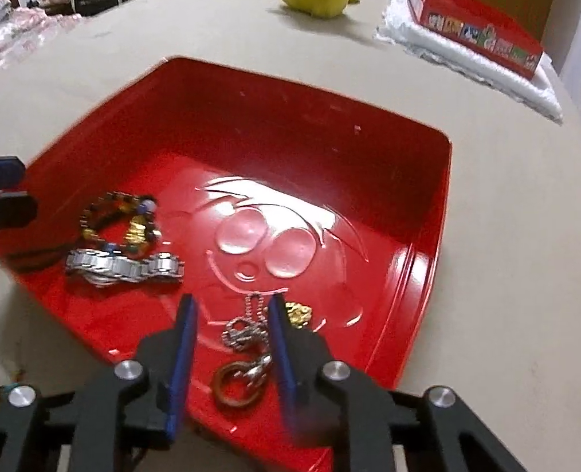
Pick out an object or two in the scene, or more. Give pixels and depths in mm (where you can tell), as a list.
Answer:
- beaded bracelet (117, 211)
- red tray (346, 143): 266 mm
- silver watch (121, 268): 207 mm

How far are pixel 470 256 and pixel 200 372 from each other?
0.21 m

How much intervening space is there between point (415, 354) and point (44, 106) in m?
0.46

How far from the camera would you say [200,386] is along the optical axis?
0.18 metres

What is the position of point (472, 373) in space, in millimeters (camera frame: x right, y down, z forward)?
(123, 89, 197)

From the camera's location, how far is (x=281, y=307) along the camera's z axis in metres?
0.12

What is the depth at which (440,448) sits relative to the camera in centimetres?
5.7

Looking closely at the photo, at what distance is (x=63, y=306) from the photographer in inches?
7.65

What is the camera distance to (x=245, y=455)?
0.522ft

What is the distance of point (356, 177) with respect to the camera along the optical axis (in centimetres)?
27.3

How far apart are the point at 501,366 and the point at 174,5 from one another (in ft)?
2.42

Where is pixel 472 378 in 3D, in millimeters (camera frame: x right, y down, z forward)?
(123, 92, 195)

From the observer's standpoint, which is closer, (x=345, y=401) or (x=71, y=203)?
(x=345, y=401)

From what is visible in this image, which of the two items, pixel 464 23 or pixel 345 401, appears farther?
pixel 464 23

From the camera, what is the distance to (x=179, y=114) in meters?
0.30

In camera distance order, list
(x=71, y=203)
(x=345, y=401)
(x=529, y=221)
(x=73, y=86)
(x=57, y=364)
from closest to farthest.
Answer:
(x=345, y=401)
(x=57, y=364)
(x=71, y=203)
(x=529, y=221)
(x=73, y=86)

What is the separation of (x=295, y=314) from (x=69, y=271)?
0.503ft

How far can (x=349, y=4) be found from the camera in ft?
1.99
